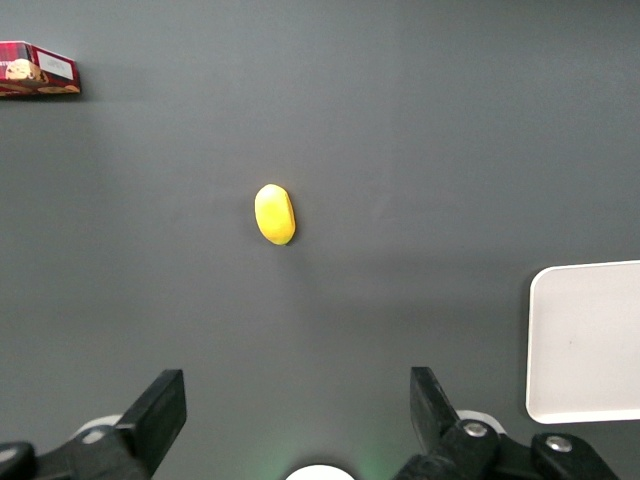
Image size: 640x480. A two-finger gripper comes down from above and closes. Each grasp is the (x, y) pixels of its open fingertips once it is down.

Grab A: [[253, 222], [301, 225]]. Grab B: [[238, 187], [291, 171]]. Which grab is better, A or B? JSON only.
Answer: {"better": "A", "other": "slips"}

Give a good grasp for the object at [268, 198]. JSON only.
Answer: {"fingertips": [[252, 216], [301, 210]]}

